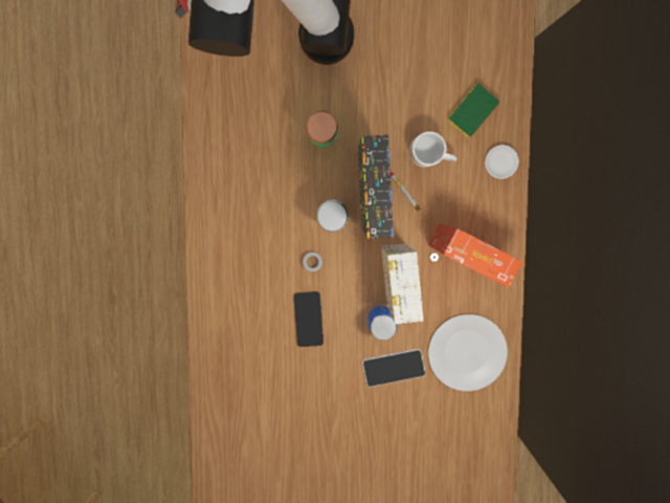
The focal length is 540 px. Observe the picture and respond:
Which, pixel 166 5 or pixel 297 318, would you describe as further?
pixel 166 5

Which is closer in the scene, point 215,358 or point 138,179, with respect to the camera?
point 215,358

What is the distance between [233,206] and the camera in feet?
4.494

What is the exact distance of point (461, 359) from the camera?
1401mm

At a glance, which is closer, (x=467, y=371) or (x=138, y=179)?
(x=467, y=371)

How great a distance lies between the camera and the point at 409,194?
53.25 inches

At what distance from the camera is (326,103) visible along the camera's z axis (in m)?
1.339

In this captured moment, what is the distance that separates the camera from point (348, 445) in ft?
4.706

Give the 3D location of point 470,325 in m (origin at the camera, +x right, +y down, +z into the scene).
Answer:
(0.347, 0.189, 1.385)

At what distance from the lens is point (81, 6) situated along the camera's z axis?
82.22 inches

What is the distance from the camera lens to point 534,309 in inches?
77.71

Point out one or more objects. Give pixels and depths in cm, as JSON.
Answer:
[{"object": "bowl", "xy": [501, 161], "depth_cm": 134.5}, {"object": "sponge", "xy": [473, 110], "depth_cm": 131.3}, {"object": "box", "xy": [375, 187], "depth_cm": 106.5}, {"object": "can", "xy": [321, 128], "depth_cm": 123.8}]

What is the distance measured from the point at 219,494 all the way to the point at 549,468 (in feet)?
3.620

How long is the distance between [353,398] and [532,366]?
88.9 cm

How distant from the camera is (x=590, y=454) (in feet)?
4.995

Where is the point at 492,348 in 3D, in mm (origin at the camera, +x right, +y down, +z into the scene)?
(406, 250, 1393)

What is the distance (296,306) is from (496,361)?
21.00 inches

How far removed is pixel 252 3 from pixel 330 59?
0.435 metres
